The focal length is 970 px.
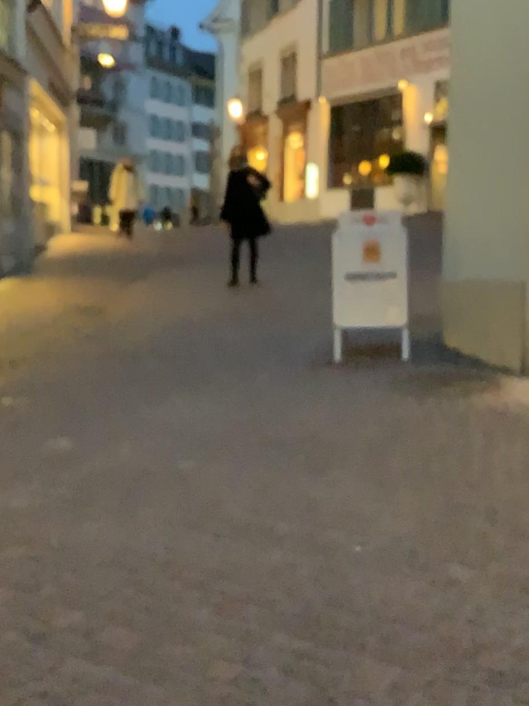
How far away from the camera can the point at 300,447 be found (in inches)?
184

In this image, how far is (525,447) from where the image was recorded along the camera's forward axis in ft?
14.9

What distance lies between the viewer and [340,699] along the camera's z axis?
2436 mm

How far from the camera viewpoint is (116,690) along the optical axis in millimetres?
2575

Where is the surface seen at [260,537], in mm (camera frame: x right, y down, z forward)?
(-16, 680, 3598)

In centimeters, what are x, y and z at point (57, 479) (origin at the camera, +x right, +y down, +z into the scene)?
(-94, 57, 446)

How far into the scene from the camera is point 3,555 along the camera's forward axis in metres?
3.61

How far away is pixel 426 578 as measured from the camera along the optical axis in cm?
313

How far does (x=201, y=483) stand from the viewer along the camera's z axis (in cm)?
427

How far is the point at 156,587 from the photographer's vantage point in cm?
322

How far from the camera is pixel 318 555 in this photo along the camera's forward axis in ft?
11.1
